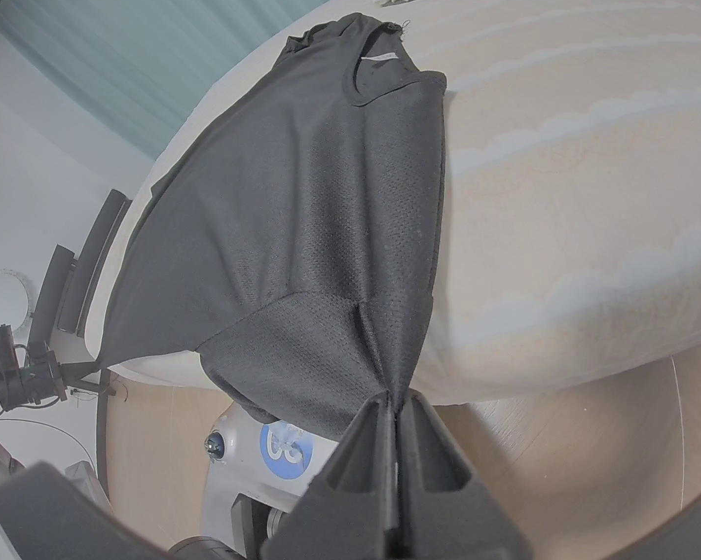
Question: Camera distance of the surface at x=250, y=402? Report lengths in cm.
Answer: 16.6 cm

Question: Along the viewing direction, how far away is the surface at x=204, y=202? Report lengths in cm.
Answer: 26.4 cm

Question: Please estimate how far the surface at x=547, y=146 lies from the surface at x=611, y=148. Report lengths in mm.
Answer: 31 mm

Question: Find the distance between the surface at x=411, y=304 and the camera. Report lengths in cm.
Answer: 9.8 cm

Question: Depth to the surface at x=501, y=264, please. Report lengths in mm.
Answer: 87 mm

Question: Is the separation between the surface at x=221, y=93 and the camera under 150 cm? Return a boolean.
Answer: True

